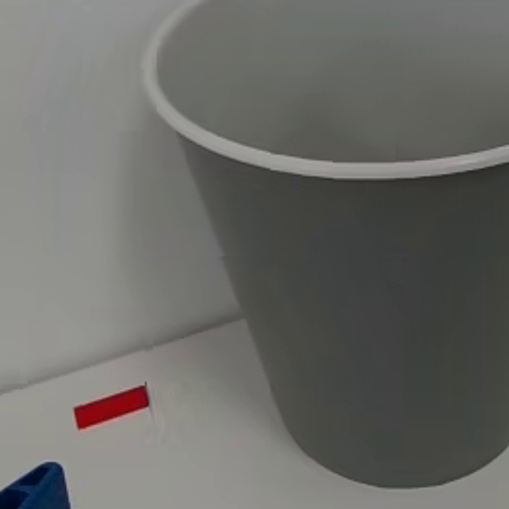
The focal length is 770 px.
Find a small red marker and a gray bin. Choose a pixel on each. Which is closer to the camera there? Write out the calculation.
Small red marker: at (112, 408), depth ≈ 47.0 cm
Gray bin: at (400, 218), depth ≈ 26.7 cm
Comparison: 26.7 < 47.0
Answer: gray bin
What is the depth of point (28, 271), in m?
0.441
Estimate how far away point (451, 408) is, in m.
0.369
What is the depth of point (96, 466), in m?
0.439
